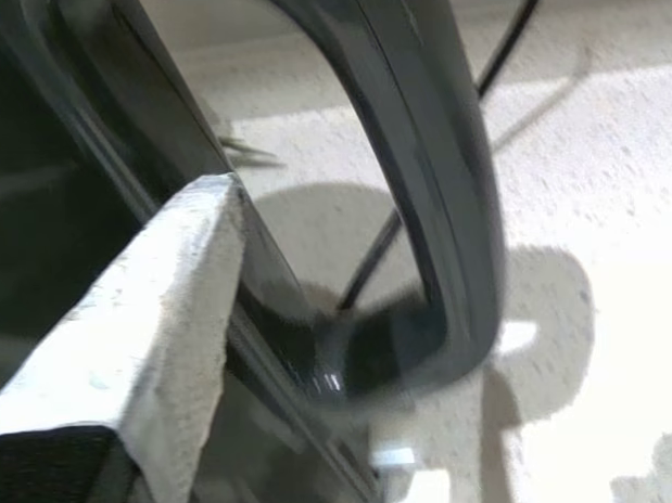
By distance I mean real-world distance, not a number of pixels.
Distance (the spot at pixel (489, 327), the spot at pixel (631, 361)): 14.2 centimetres.
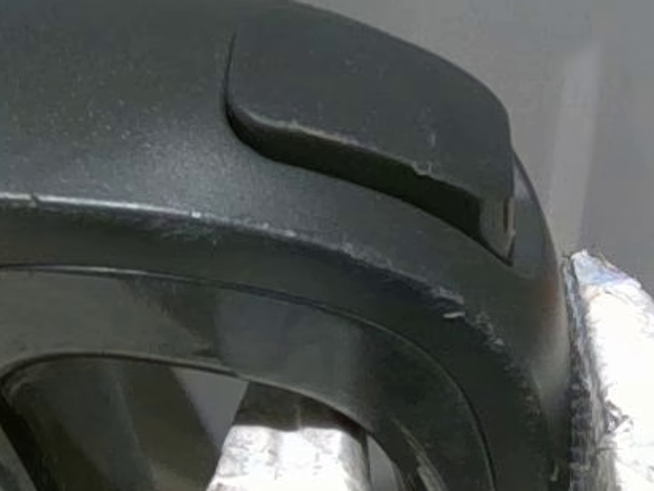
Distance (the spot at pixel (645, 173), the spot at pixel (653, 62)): 1.6 centimetres.
